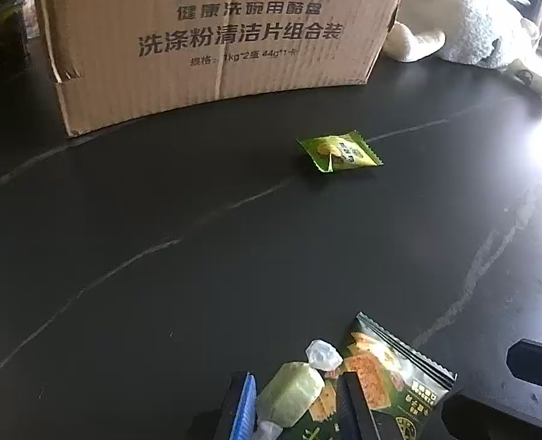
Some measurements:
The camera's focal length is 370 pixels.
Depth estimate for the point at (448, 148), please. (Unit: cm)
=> 25.6 cm
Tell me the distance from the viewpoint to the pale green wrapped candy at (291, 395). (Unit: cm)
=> 11.8 cm
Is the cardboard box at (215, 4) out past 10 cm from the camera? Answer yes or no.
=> yes
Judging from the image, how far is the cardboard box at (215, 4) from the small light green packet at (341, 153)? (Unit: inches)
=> 4.4 in
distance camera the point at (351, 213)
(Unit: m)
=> 0.196 m
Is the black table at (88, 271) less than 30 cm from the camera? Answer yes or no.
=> yes
